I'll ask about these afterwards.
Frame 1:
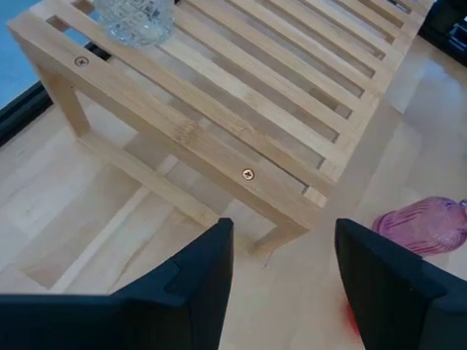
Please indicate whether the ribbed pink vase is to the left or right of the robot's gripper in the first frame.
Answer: right
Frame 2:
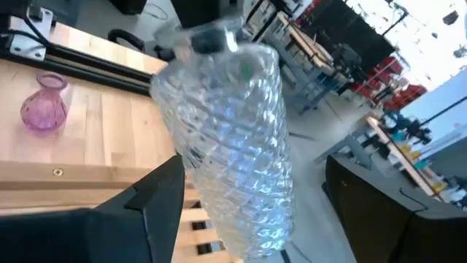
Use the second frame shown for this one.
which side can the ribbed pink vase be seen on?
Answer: left
